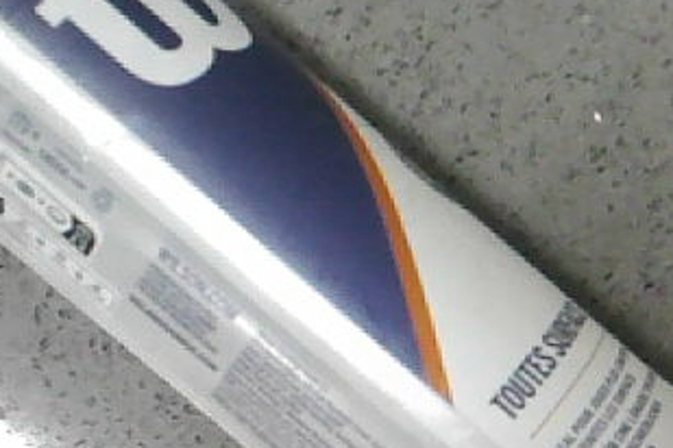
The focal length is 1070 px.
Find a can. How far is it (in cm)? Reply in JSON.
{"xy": [38, 59], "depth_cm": 20.8}
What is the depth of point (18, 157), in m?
0.216
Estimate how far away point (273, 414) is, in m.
0.224
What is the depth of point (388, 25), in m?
0.291
